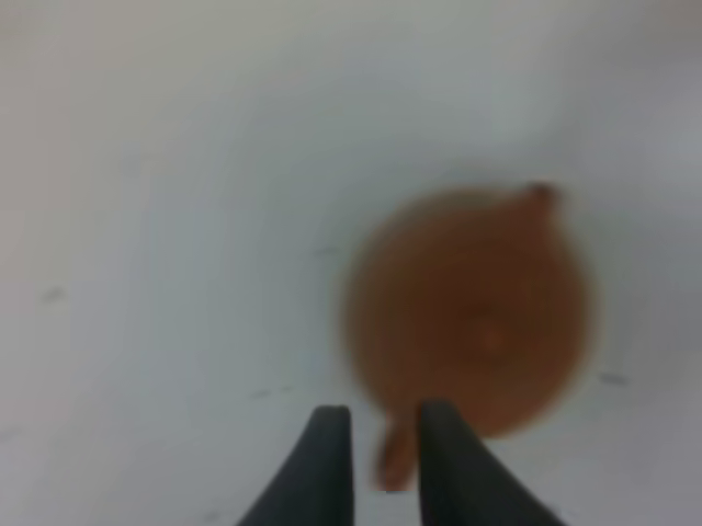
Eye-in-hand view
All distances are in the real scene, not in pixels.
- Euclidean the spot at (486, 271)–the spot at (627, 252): 6.0 cm
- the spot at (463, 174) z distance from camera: 28.8 cm
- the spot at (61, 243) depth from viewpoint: 29.9 cm
